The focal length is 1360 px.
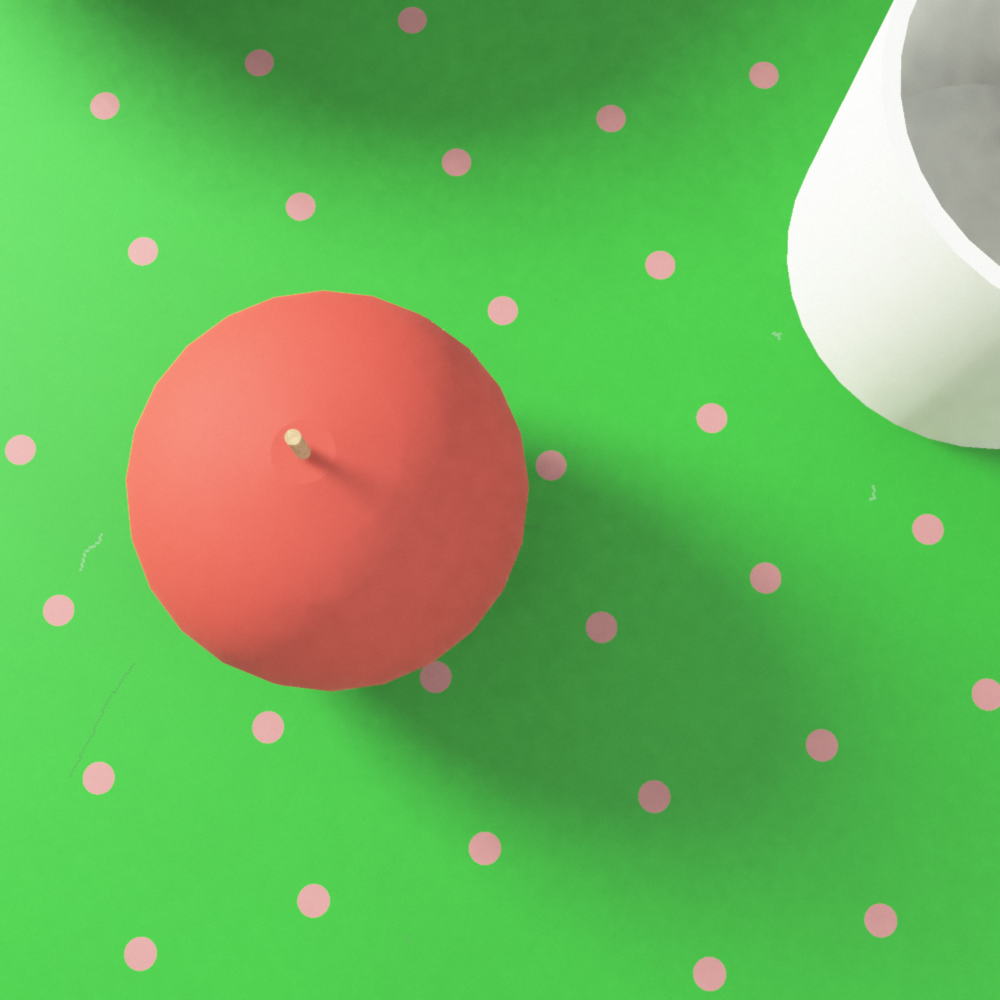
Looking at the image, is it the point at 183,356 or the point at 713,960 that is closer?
the point at 183,356

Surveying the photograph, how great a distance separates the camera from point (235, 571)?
0.712 ft

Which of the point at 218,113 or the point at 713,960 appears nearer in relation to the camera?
the point at 713,960

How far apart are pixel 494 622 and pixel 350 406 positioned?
0.244ft

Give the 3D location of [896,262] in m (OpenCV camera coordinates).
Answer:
(0.067, -0.040, 0.229)

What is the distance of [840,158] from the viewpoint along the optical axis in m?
0.243

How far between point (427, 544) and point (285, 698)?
71 millimetres

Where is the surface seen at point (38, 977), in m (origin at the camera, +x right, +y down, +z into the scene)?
(-0.090, 0.093, 0.264)

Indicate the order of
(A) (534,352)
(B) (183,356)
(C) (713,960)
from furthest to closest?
(A) (534,352) → (C) (713,960) → (B) (183,356)

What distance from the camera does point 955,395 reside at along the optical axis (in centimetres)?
25.4

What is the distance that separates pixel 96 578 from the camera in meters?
0.278

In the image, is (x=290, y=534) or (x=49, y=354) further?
(x=49, y=354)

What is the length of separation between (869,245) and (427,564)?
95 mm

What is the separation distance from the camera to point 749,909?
26.5 centimetres

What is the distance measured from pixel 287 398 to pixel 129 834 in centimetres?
10.5

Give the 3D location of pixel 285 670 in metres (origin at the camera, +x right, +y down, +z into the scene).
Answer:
(-0.036, 0.029, 0.229)

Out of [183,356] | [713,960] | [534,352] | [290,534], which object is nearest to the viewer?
[290,534]

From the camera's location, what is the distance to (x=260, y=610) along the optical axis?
8.62 inches

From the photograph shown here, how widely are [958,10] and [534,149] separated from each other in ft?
0.292

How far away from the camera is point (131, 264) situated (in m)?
0.291

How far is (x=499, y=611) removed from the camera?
276mm

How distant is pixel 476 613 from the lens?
23.7cm

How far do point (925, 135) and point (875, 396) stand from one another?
0.060 meters
